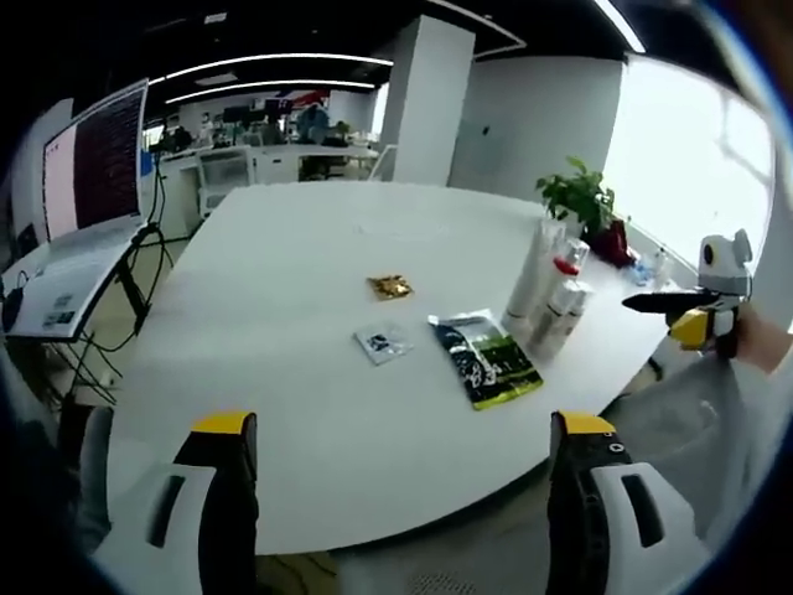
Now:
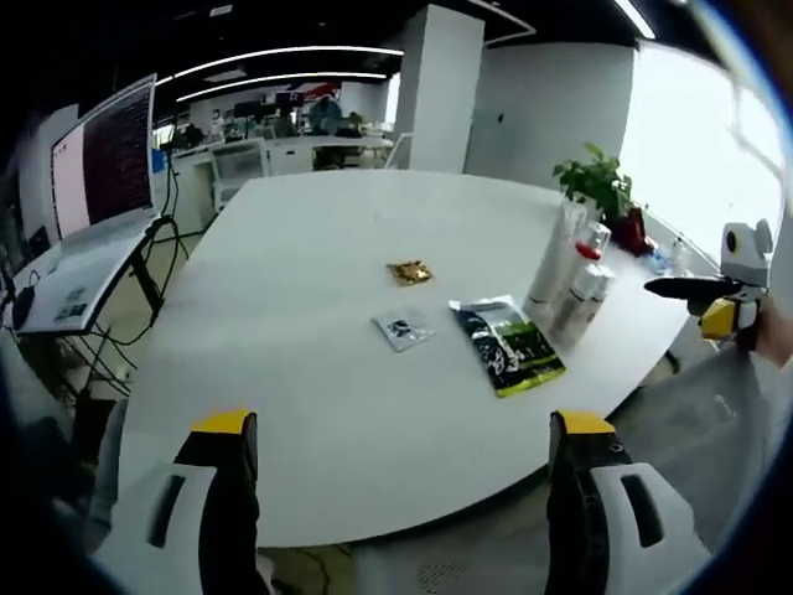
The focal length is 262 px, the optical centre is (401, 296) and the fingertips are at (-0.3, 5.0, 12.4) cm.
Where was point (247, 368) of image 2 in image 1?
[232, 378]
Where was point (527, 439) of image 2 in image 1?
[507, 450]
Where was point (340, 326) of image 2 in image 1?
[320, 339]
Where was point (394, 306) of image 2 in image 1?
[373, 321]
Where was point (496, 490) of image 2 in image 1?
[477, 499]
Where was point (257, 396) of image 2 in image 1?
[243, 404]
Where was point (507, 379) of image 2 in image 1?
[484, 393]
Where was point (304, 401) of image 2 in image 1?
[288, 411]
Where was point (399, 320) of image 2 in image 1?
[378, 334]
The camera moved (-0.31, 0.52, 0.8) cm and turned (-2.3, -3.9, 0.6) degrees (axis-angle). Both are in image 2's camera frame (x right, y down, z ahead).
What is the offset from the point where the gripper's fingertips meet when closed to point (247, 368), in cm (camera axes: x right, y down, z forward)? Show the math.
Match in image 1: (232, 378)
Lens distortion: too large to triangulate
Depth by eye ≈ 25.3 cm
Right of the camera ≈ -17.6 cm
Down from the camera ≈ 8.3 cm
From the fingertips = (right, down, depth) - fingertips = (-17.6, 8.3, 25.3) - (-0.3, 5.0, 12.4) = (-17.3, 3.3, 12.9) cm
If I closed now, would that point be between the fingertips? no
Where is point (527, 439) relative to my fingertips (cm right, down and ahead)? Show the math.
Match in image 1: (507, 450)
Lens distortion: too large to triangulate
Depth by eye ≈ 21.8 cm
Right of the camera ≈ 13.0 cm
Down from the camera ≈ 14.8 cm
From the fingertips = (right, down, depth) - fingertips = (13.0, 14.8, 21.8) - (-0.3, 5.0, 12.4) = (13.3, 9.8, 9.4) cm
If I closed now, would that point be between the fingertips? no
